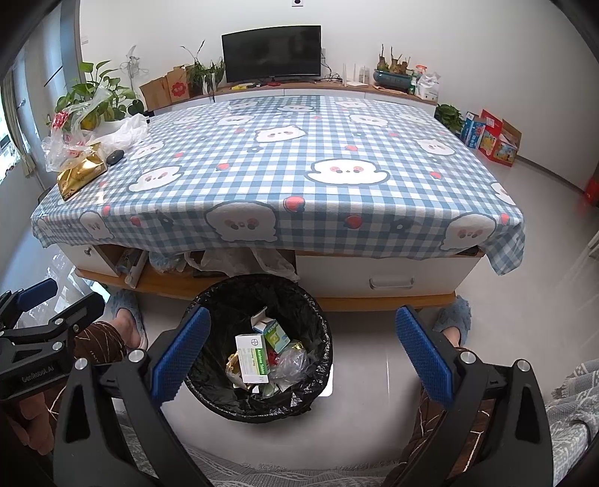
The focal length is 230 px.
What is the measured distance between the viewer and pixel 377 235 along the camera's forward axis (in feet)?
1.018

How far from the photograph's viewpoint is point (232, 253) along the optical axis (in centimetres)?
48.7

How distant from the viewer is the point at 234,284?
17.46 inches

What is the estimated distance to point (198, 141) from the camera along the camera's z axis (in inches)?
17.19

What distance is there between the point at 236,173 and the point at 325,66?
5.362ft

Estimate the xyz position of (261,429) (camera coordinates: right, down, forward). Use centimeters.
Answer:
(-11.2, 47.0, 43.7)

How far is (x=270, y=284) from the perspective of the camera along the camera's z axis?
44.3cm

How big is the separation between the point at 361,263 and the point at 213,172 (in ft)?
1.008

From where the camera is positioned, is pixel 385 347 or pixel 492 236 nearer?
pixel 492 236

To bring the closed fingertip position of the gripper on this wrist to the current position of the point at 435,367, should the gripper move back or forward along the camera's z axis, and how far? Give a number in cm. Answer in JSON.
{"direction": "back", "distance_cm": 6.4}

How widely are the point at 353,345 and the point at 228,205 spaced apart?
51.7cm

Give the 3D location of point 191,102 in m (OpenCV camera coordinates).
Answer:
(-0.887, -1.097, 1.384)

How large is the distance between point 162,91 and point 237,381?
1933mm

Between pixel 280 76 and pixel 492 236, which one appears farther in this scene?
pixel 280 76

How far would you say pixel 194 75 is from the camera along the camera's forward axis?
48.76 inches

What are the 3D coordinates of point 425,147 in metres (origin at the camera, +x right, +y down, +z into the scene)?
(0.255, -0.204, 0.413)

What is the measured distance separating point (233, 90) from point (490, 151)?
2217 millimetres

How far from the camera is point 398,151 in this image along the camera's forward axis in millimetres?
387

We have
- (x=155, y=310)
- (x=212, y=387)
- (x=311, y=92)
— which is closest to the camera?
(x=212, y=387)

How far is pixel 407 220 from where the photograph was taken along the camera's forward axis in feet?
0.935

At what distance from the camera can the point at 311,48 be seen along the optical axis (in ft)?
3.963

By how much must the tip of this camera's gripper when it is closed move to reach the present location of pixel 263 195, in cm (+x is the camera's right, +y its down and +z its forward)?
(-5.5, -9.9, 16.3)

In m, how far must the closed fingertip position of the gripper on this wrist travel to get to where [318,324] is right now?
0.282

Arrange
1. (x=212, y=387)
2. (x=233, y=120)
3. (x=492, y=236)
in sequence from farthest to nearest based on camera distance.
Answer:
(x=233, y=120) > (x=212, y=387) > (x=492, y=236)

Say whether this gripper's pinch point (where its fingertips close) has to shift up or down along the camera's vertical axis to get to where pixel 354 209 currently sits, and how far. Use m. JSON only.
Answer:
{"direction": "up", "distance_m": 0.080}

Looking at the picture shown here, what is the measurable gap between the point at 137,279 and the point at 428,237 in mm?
715

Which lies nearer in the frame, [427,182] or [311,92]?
[427,182]
